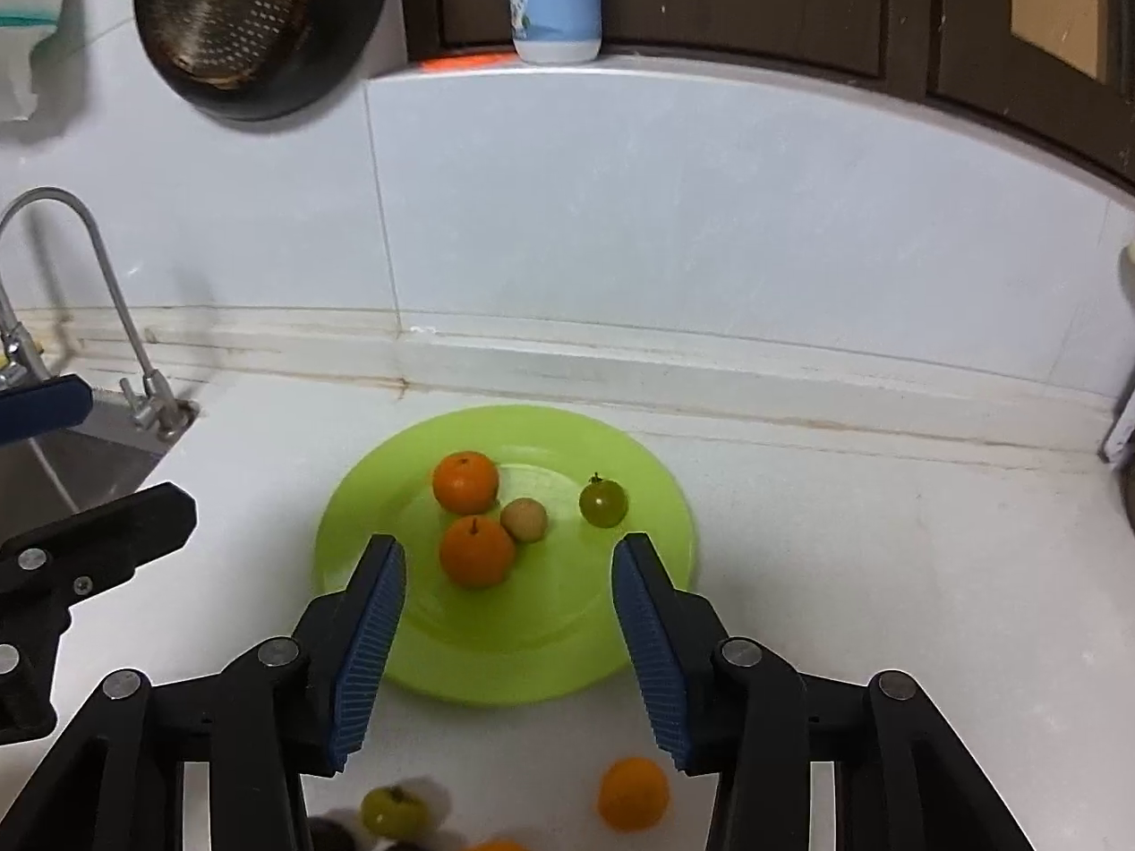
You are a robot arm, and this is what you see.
To make the green tomato @ <398, 815> as far from the camera as the orange @ <478, 548>, which way would the green tomato @ <398, 815> need to move, toward the camera or away from the camera?
=> away from the camera
A caption banner slides in from one edge of the photo. From which edge, bottom or top, must it come to cover the orange @ <478, 548> before the green tomato @ <398, 815>?
=> top
